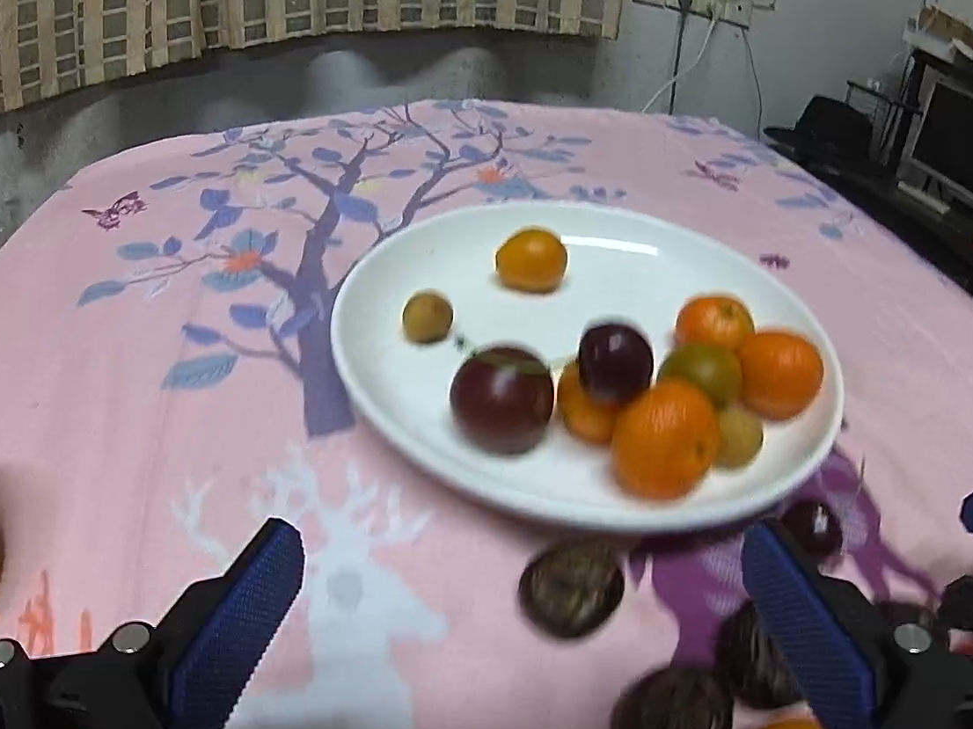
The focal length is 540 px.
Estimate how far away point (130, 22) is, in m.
0.577
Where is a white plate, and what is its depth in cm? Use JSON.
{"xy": [633, 266], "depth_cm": 34.5}
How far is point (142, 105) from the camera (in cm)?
77.5
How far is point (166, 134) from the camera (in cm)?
83.6
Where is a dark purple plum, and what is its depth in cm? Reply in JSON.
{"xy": [614, 357], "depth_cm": 19.0}
